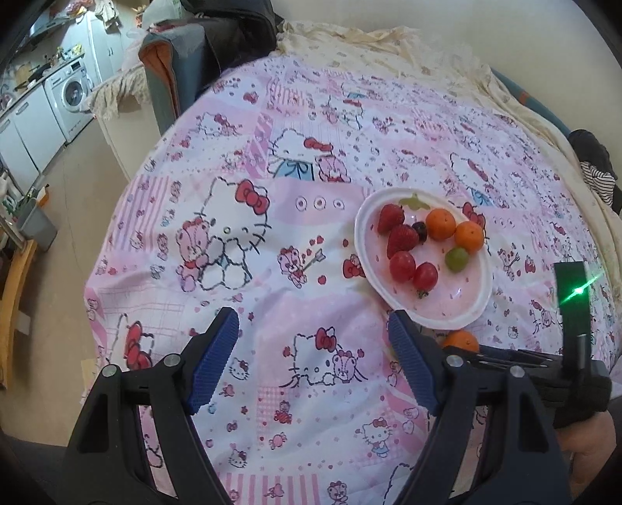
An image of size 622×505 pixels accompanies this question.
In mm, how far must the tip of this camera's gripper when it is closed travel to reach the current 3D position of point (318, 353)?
83

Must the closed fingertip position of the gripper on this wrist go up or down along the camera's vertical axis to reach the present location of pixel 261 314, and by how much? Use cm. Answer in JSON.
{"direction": "down", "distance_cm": 2.1}

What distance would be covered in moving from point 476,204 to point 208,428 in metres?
0.448

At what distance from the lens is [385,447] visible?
13.6cm

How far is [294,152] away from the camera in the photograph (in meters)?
0.325

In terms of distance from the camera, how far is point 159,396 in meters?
0.052

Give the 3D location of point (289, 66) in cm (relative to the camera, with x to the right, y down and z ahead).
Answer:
(-6.2, -49.3, 50.5)

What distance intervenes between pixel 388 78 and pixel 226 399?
0.931 metres

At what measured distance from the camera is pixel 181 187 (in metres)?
0.248

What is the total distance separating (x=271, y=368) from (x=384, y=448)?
118mm

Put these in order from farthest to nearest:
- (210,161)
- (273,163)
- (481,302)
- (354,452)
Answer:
(273,163) → (210,161) → (481,302) → (354,452)

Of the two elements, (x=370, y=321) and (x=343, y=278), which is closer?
(x=370, y=321)

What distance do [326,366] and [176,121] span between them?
0.374 meters

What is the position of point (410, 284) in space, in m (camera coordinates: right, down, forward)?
(0.111, 0.040, 0.255)

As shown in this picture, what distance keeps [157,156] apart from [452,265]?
16.09 inches

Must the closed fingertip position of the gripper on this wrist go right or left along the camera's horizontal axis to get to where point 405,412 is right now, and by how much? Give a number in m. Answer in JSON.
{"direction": "right", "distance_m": 0.081}

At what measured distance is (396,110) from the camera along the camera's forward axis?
46.8cm

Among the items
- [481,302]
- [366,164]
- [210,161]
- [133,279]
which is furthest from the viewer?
[366,164]

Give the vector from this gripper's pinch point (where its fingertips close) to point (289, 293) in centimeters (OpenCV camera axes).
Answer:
(-2.2, 0.7, 9.0)

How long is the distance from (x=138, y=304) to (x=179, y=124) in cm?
25.5

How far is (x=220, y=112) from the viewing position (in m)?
0.315

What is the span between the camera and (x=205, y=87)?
1.304 ft

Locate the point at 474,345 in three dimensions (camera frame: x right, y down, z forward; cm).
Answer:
(16.3, 9.7, 18.8)

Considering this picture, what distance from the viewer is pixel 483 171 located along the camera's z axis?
379 mm

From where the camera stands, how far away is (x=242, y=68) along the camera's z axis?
368 millimetres

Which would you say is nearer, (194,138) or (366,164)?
(194,138)

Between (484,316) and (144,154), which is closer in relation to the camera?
(484,316)
